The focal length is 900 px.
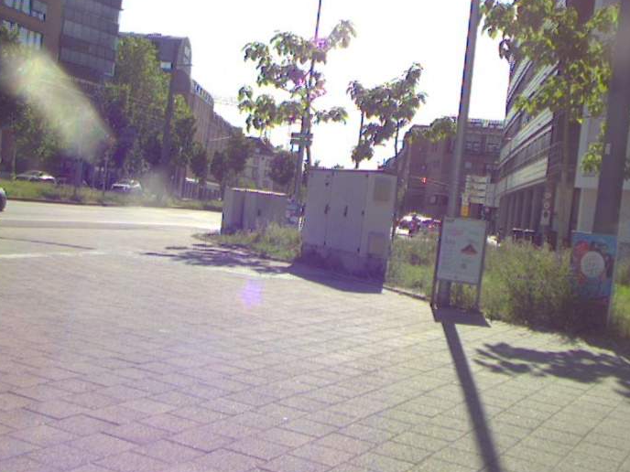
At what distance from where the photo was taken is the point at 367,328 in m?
10.0

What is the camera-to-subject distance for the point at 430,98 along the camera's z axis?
108 feet

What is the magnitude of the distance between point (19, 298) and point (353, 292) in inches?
232

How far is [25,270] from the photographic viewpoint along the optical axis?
39.5 feet

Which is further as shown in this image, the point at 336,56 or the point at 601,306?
the point at 336,56

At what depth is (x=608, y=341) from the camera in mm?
11272

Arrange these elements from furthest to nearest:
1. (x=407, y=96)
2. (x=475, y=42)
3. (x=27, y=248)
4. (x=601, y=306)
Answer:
(x=407, y=96)
(x=27, y=248)
(x=475, y=42)
(x=601, y=306)

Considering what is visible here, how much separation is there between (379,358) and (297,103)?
18629 mm

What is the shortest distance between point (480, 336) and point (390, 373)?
10.6ft

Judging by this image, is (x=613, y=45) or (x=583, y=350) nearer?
(x=583, y=350)

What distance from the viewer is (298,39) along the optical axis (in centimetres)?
2303

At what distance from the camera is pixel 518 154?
242 ft

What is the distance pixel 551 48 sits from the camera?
51.7 feet

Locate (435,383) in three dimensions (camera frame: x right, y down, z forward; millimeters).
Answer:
(937, 1124, 7262)

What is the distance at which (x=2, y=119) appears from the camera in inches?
1372

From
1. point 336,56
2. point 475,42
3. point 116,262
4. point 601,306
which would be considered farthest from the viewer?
point 336,56

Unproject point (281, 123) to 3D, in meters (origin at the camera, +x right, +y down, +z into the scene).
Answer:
(-0.88, -2.76, 22.85)

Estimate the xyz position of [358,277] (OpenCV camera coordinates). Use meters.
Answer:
(0.76, 0.72, 16.38)

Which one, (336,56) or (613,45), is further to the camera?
(336,56)

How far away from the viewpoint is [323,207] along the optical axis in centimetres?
1803

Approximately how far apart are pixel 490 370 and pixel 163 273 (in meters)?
6.60

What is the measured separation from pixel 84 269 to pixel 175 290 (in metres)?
2.02

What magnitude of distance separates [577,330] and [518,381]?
158 inches
